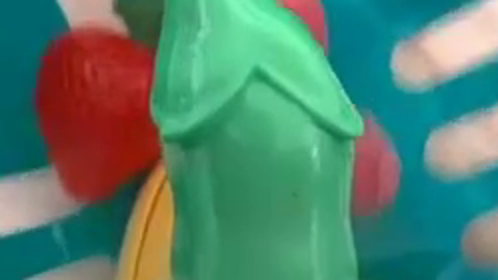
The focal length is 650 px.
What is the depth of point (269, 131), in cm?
9.0
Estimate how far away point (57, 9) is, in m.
0.14
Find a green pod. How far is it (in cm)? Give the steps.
Position in the image: (257, 213)
Endpoints: (173, 250), (353, 243)
Apparent size = sqrt((353 - 173)^2 + (250 - 243)^2) = 180 px
Real size: about 2.7 cm
Distance = focal length * real size / apparent size = 650 * 2.7 / 180 = 9.8 cm
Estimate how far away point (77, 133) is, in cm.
15.0
